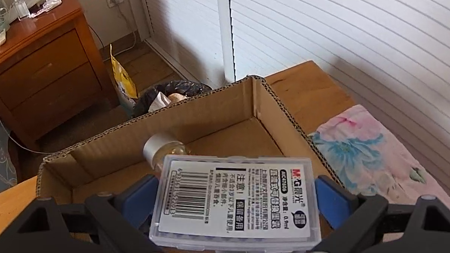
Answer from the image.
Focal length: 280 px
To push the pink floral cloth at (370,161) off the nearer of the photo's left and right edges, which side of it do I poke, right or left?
left
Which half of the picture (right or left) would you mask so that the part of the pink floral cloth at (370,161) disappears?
right
